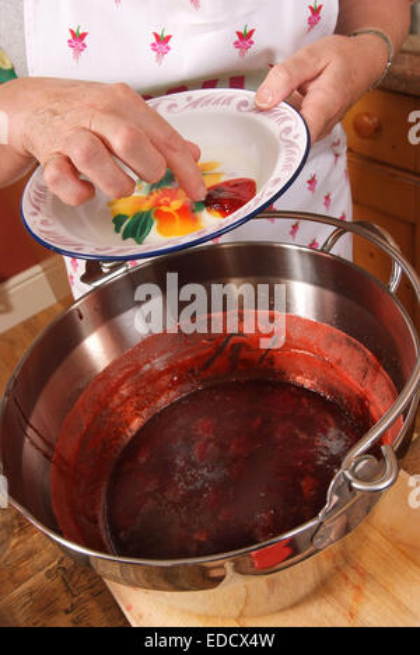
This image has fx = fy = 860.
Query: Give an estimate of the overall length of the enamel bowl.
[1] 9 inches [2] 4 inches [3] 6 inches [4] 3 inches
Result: 1
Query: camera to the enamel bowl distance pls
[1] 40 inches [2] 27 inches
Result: 2
